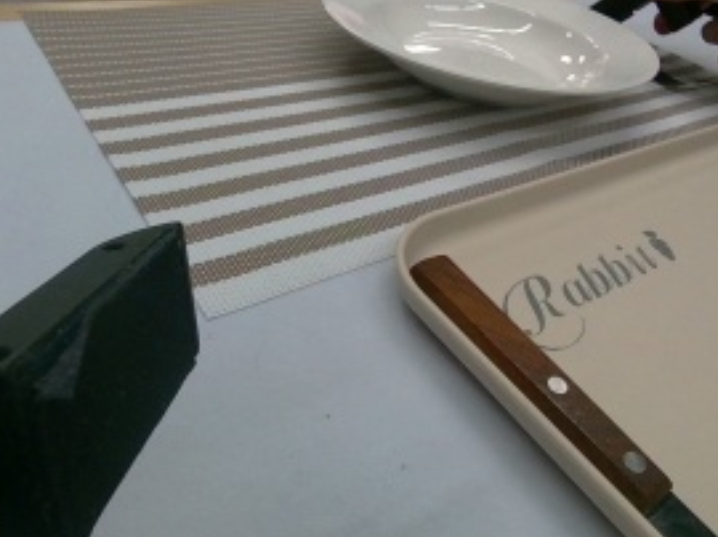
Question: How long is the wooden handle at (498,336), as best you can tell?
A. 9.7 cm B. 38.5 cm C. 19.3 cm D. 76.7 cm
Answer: A.

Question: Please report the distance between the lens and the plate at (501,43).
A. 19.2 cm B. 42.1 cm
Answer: B.

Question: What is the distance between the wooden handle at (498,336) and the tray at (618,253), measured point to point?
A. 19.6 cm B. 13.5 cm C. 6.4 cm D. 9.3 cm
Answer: D.

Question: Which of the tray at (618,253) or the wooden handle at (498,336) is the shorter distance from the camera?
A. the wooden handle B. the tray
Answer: A.

